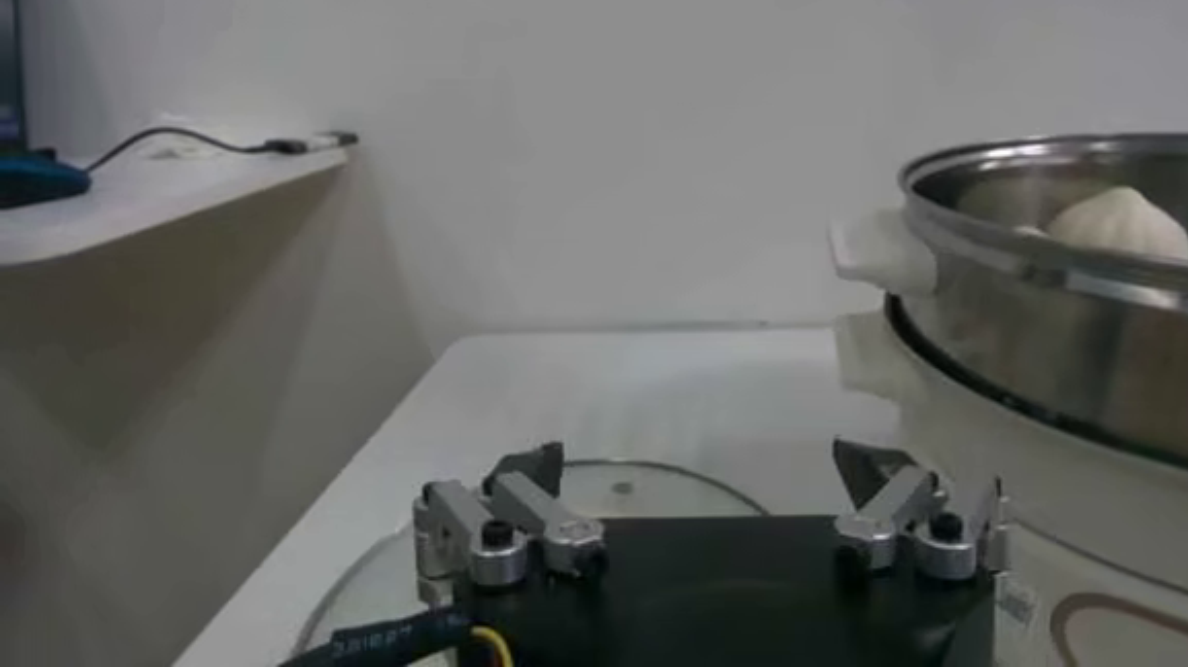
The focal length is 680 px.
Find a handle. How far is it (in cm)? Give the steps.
Pixel: (880, 256)
Opposite edges: (832, 253), (931, 253)
Apparent size = 931 - 832 = 99 px
Physical size ≈ 4.7 cm
Distance = focal length * physical size / apparent size = 680 * 4.7 / 99 = 32.3 cm
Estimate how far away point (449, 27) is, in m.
0.65
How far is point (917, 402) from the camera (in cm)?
33.6
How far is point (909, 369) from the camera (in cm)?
33.4
